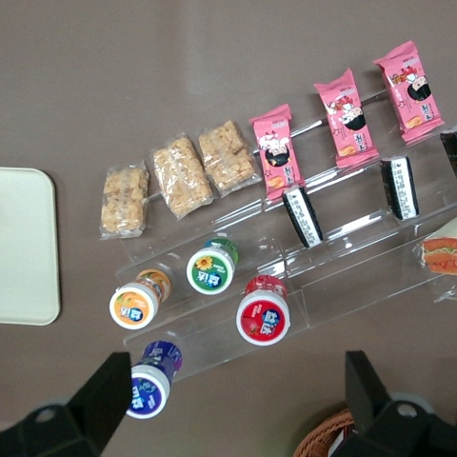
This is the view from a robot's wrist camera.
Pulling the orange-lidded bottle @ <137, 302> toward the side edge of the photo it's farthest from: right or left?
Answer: right
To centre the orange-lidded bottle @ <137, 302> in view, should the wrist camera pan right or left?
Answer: left
